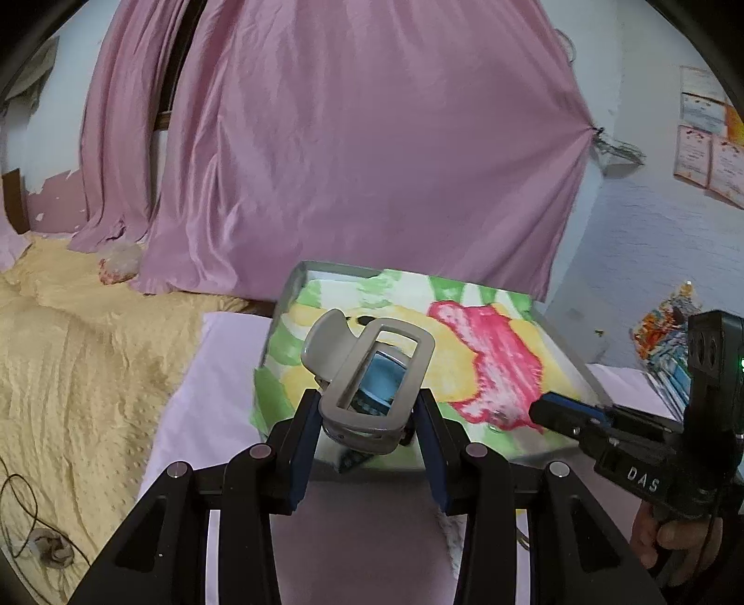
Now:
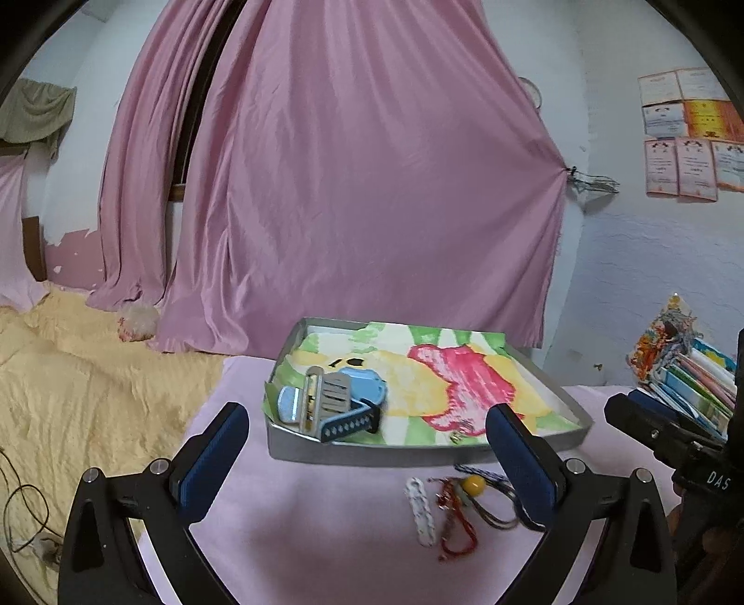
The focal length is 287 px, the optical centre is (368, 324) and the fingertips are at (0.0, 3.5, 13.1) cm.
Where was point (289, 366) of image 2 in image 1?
[285, 331]
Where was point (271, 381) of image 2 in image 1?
[263, 364]
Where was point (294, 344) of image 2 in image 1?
[291, 296]
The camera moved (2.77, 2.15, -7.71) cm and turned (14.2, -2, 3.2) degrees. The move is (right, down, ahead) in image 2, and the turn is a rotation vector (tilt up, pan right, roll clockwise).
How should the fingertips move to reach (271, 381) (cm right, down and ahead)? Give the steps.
Same point in image 1: (263, 364)
Lens distortion: small
Corrected for the turn = (263, 364) rotated by (-14.2, 2, -3.2) degrees = (272, 446)
Disparity in y = 446 − 381 = 65 px
Pixels from centre = 446 − 324 = 122 px
Depth = (focal length × move down − pixels from centre × move ahead) ÷ disparity = (287 × 2.15 − 122 × (-7.71)) ÷ 65 = (617.05 − (-940.62)) ÷ 65 = 1557.67 ÷ 65 = 24.0 cm
Right of the camera ≈ -8.6 cm
Down from the camera ≈ 5.1 cm
From the fingertips = (right, down, depth) − fingertips = (-8.6, 5.1, 24.0) − (0.0, 3.5, 13.1) = (-8.6, 1.6, 10.9) cm
Between the fingers? no
